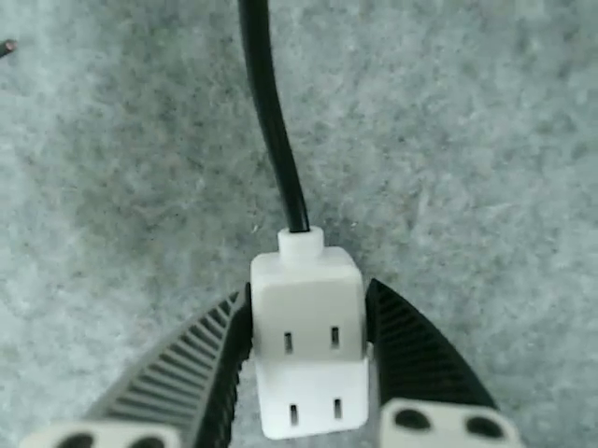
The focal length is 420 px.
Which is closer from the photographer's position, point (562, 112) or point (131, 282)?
point (562, 112)

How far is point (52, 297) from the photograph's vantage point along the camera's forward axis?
15.9cm

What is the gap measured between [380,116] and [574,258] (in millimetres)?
71

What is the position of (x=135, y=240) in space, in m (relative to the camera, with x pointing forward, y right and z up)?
(0.147, -0.056, -0.005)

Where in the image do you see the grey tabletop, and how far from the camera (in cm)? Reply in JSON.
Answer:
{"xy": [485, 141], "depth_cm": 12.0}

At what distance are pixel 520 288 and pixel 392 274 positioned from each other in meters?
0.04

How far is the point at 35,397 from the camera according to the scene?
174 mm

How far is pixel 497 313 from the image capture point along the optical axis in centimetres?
13.2

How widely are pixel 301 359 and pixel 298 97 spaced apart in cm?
7.5

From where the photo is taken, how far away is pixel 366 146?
12.6cm

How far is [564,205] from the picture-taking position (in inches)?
4.77

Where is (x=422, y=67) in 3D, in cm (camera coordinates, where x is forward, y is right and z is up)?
(11.8, 3.5, 4.4)

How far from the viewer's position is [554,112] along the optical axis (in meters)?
0.12

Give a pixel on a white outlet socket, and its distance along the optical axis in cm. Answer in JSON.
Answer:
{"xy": [306, 308], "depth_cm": 10.8}

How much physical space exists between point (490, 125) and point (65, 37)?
0.13 meters

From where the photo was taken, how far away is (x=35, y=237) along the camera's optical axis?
0.15 metres

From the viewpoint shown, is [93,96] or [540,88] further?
[93,96]

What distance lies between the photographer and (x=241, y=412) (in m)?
0.16
